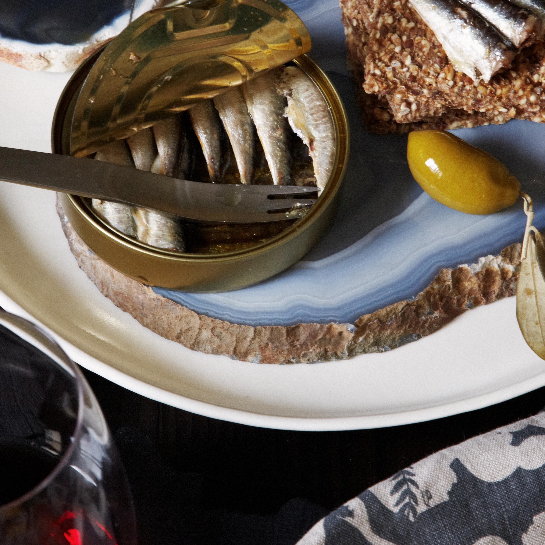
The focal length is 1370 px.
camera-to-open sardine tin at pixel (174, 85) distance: 39 centimeters
